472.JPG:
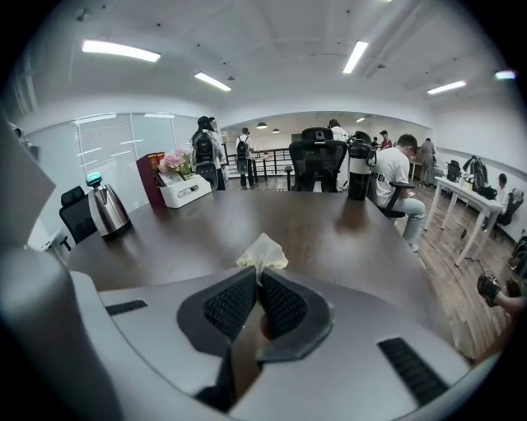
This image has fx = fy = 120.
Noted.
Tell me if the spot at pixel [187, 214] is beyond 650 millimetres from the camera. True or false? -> false
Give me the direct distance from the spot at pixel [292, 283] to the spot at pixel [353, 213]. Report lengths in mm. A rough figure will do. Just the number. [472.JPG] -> 357
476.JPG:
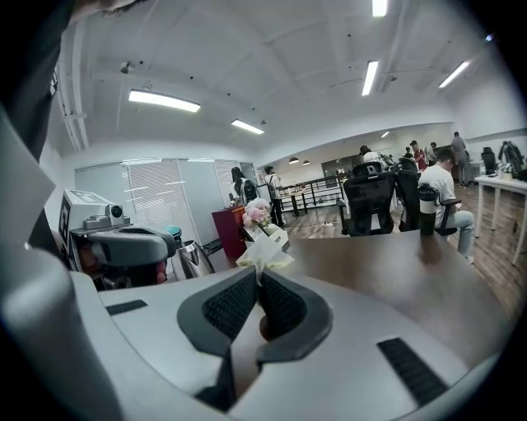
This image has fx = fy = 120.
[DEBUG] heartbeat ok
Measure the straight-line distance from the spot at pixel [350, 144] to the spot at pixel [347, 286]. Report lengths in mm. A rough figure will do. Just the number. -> 5460
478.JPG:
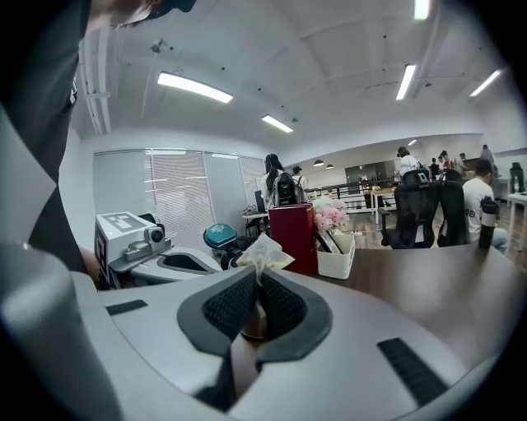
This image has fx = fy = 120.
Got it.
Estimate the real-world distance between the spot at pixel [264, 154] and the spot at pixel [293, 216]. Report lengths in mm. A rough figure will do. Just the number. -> 4177
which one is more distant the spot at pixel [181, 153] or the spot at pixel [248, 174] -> spot at pixel [248, 174]
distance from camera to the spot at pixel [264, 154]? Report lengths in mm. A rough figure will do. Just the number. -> 4185
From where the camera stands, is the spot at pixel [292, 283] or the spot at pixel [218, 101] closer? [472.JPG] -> spot at pixel [292, 283]
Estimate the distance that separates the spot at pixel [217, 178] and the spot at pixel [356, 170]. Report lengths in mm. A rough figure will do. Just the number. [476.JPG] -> 3359
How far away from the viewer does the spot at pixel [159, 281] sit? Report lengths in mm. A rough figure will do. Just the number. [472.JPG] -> 175
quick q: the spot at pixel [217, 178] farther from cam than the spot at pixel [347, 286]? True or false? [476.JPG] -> true
